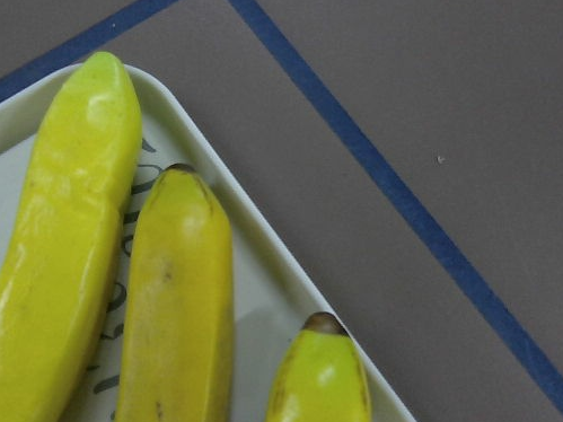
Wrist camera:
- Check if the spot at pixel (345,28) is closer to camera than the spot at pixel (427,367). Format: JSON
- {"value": false}
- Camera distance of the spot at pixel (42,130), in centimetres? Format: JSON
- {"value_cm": 17.2}
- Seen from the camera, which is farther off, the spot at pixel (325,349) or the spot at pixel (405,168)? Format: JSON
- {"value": "spot at pixel (405,168)"}
